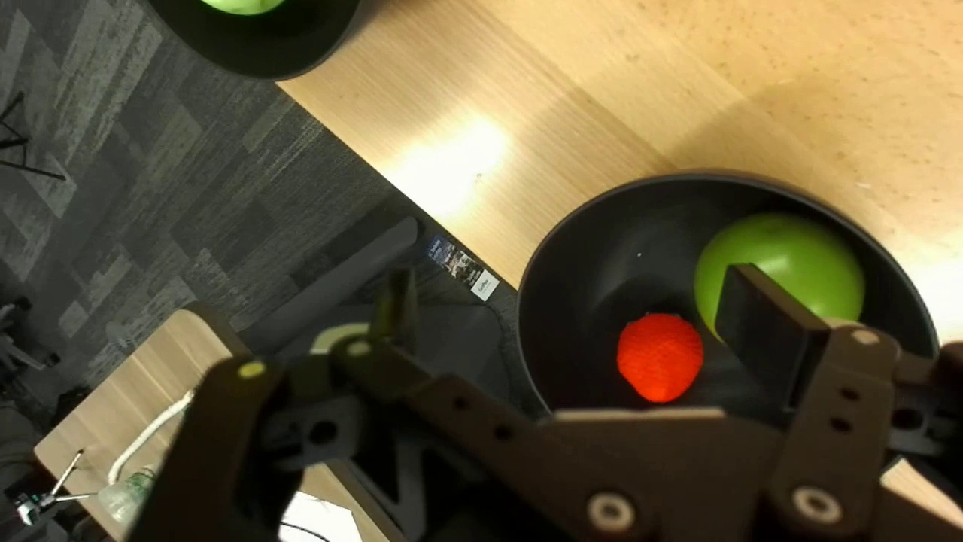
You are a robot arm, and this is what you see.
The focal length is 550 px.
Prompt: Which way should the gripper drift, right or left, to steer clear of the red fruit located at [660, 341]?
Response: Left

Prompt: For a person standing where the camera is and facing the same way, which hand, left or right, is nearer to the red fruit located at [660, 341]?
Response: Right

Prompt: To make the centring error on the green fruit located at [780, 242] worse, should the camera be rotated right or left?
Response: Left

